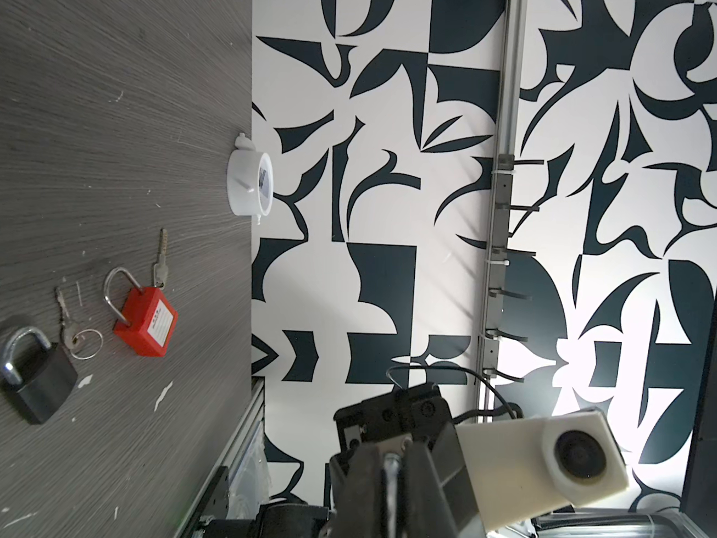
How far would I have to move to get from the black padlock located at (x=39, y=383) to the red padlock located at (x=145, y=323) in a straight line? 8.5 centimetres
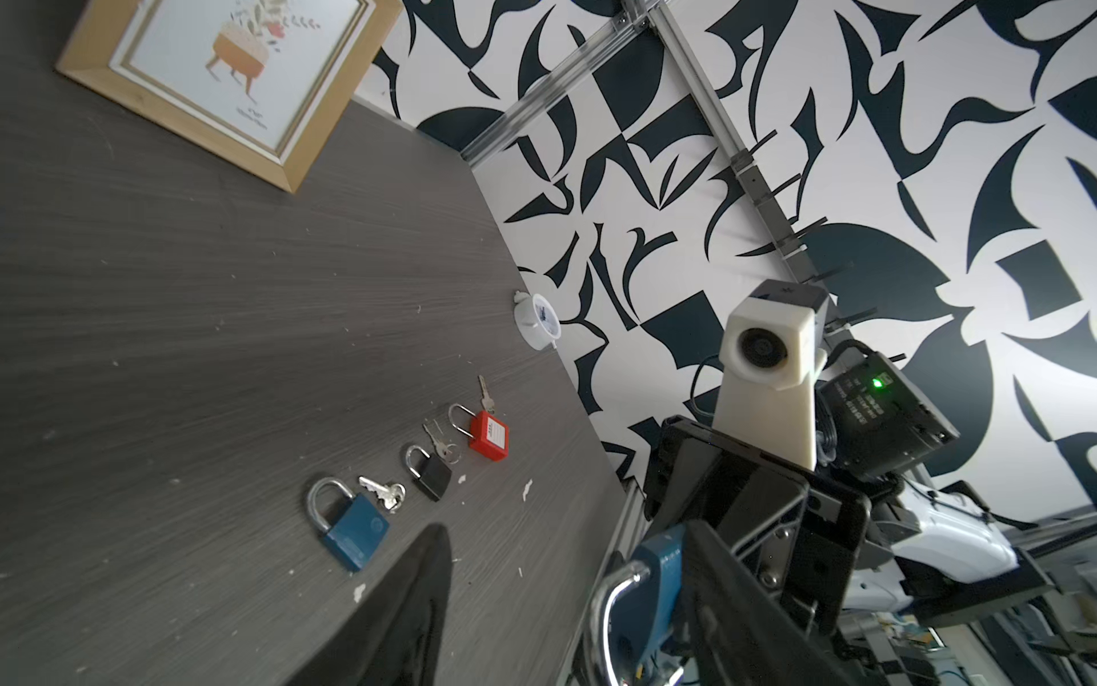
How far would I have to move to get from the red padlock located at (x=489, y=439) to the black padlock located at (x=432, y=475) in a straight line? 8.7 centimetres
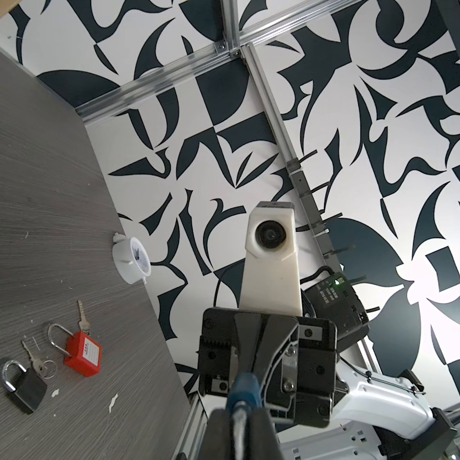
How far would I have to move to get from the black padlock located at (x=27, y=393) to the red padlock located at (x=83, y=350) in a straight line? 9.0 centimetres
